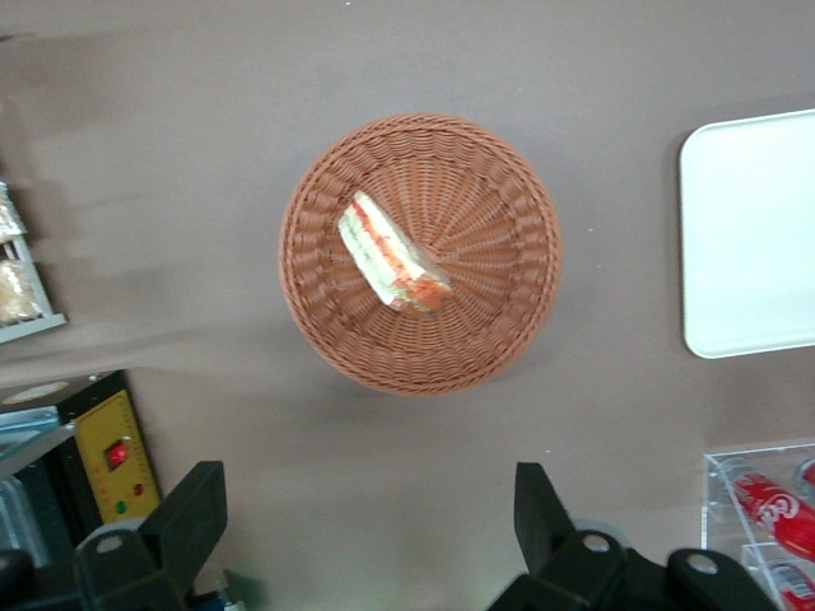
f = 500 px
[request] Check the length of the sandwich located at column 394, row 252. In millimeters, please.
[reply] Maybe 141mm.
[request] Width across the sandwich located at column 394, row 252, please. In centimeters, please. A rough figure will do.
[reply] The sandwich located at column 394, row 252: about 6cm.
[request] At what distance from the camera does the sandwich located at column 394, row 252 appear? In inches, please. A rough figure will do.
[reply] Roughly 18in from the viewpoint.
